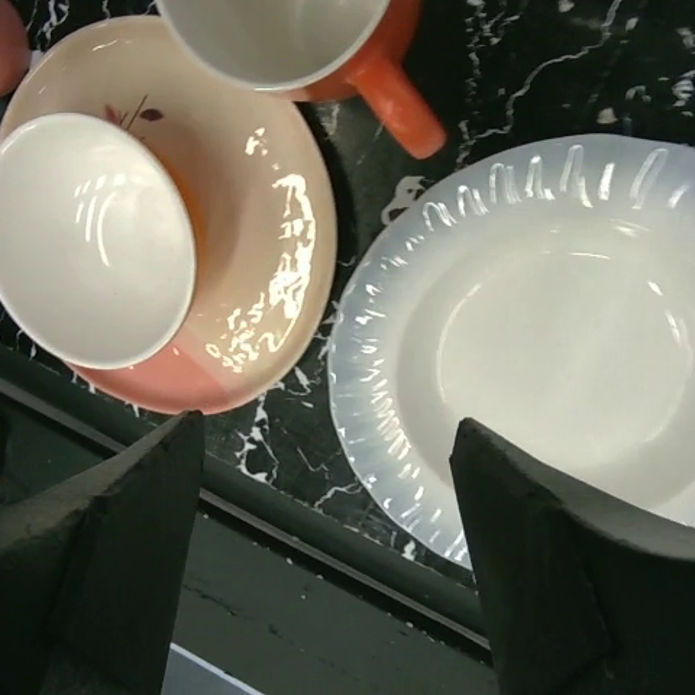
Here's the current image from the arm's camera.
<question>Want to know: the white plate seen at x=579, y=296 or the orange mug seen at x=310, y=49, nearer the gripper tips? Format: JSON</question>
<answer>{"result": "white plate"}</answer>
